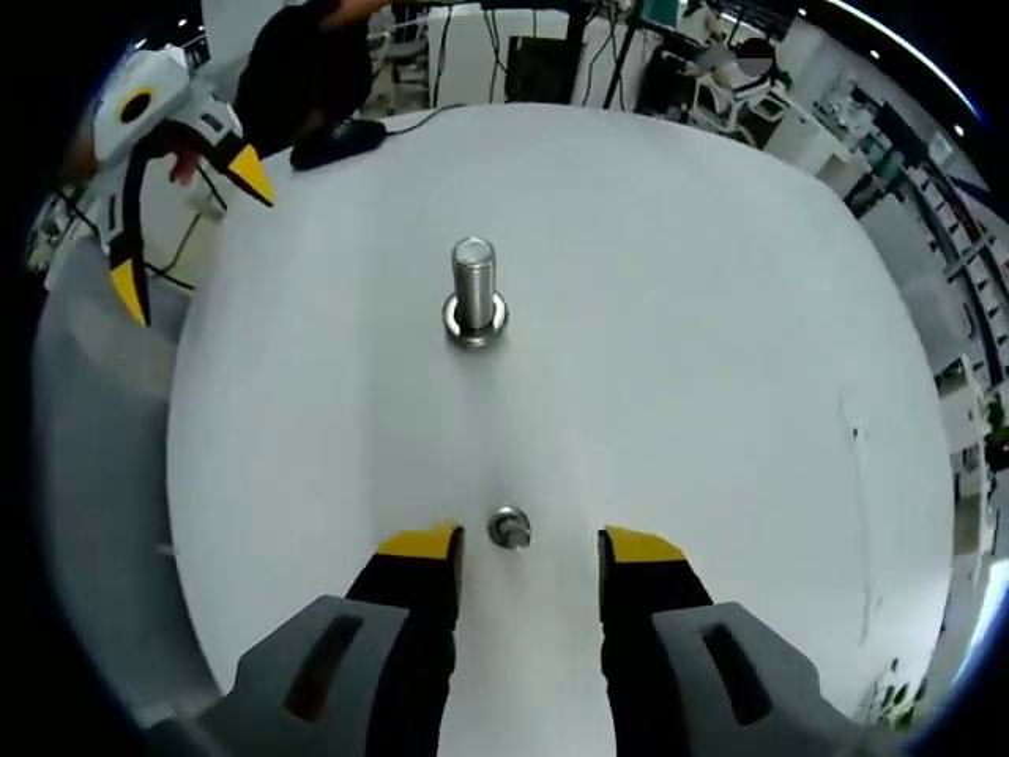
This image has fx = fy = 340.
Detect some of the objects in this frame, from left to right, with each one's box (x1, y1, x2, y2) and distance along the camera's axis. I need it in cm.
- black computer mouse: [290, 120, 388, 170], 24.2 cm
- silver metal bolt: [443, 238, 508, 349], 16.6 cm
- silver metal bolt: [487, 506, 531, 550], 15.5 cm

